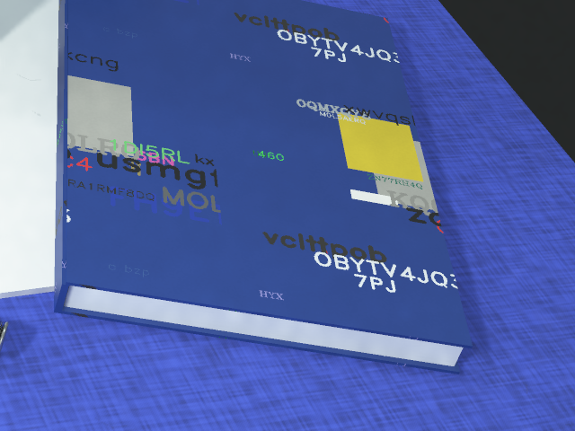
The actual distance between the spot at (195, 238) and the spot at (123, 51) is close to 9.2 cm.
In this photo, of the spot at (266, 281) and the spot at (385, 97), the more distant one is the spot at (385, 97).
Of the spot at (248, 41) and the spot at (329, 313), nearest the camera position is the spot at (329, 313).
